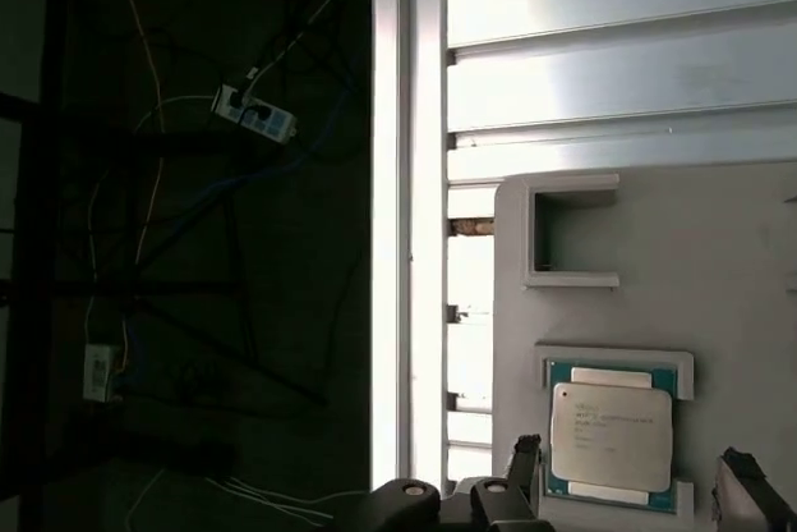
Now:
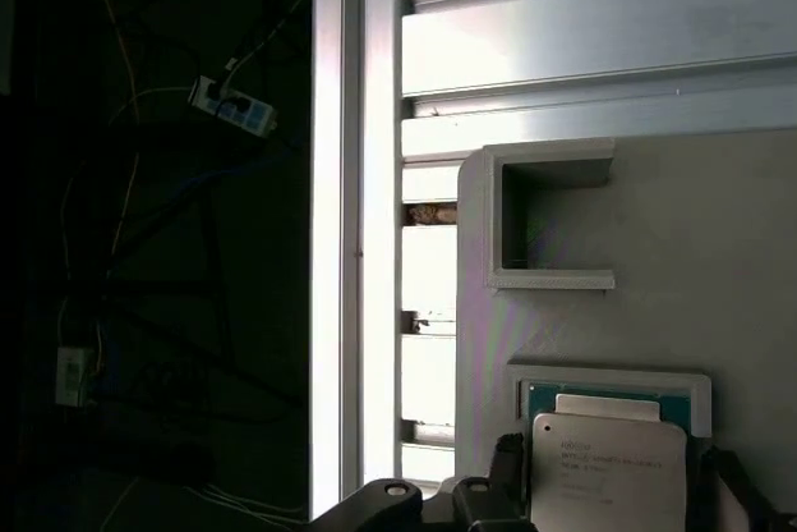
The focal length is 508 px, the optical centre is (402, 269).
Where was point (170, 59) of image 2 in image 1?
[193, 68]
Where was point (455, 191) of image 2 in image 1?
[492, 208]
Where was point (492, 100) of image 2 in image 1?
[520, 134]
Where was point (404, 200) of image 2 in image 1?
[449, 215]
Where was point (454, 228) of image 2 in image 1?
[490, 238]
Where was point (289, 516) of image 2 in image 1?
[309, 507]
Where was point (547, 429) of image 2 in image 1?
[564, 394]
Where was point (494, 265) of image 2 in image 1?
[528, 268]
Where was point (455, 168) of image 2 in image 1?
[492, 189]
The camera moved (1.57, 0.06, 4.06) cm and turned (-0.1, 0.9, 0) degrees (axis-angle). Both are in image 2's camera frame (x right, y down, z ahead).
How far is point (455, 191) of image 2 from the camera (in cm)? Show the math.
In image 1: (492, 208)
Lens distortion: small
Corrected for the turn = (492, 208) rotated by (0.1, -0.9, 0) degrees = (484, 207)
Parallax in x = 484 − 455 = 29 px
Pixels from centre = 484 − 402 = 82 px
Depth = (focal length × move right − pixels from centre × move ahead) ÷ parallax = (508 × 1.57 − 82 × 4.06) ÷ 29 = (797.56 − 332.92) ÷ 29 = 464.64 ÷ 29 = 16.0 cm
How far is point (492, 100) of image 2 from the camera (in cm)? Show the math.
In image 1: (520, 134)
Lens distortion: small
Corrected for the turn = (520, 134) rotated by (0.1, -0.9, 0) degrees = (512, 134)
Parallax in y = 134 − 100 = 34 px
Pixels from centre = 134 − 269 = -135 px
Depth = (focal length × move down − pixels from centre × move ahead) ÷ parallax = (508 × 0.06 − (-135) × 4.06) ÷ 34 = (30.48 − (-548.1)) ÷ 34 = 578.58 ÷ 34 = 17.0 cm
